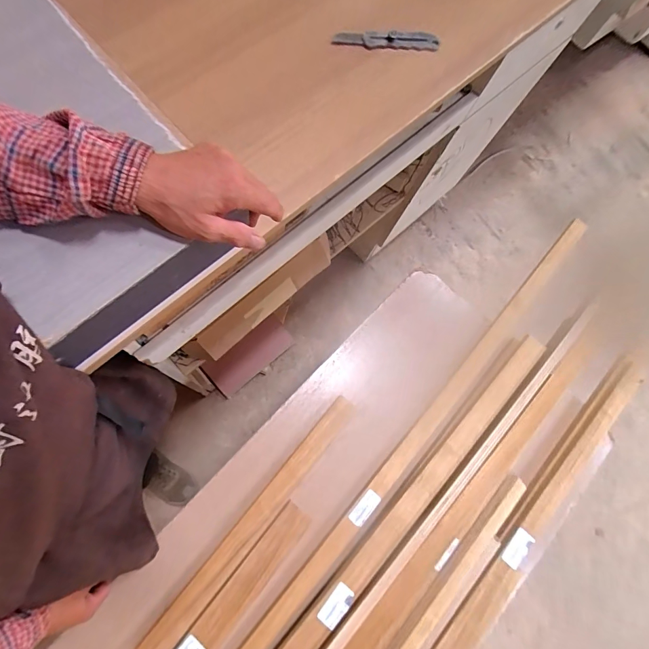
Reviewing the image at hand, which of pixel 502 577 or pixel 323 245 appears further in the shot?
pixel 323 245

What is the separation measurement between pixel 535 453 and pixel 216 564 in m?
0.569

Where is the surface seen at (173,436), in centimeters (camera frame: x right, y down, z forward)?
(-47.4, 34.9, 114.1)

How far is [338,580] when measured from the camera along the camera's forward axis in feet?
1.925

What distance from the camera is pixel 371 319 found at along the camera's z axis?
29.66 inches

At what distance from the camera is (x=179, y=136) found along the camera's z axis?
39.4 cm

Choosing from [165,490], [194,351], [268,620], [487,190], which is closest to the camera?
[268,620]

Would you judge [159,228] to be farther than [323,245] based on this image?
No

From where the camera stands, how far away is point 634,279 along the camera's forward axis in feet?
4.783

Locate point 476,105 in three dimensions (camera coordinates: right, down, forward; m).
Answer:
(0.291, -0.426, 0.768)

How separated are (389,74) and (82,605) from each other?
861 mm

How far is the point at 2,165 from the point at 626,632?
169.0 cm

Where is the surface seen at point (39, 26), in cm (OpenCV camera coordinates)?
(-31.4, -32.8, 39.3)

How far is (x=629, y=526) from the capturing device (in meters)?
1.219

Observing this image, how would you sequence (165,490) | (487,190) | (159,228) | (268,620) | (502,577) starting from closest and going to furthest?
(159,228)
(268,620)
(502,577)
(165,490)
(487,190)

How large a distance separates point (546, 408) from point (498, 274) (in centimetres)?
81.2

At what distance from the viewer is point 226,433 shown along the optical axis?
46.10 inches

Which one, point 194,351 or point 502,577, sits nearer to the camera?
point 502,577

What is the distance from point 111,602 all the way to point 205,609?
14.3 cm

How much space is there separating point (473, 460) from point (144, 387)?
554 millimetres

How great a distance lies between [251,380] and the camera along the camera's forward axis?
122.1 centimetres

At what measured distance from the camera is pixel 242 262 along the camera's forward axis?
22.24 inches

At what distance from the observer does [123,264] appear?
13.65 inches
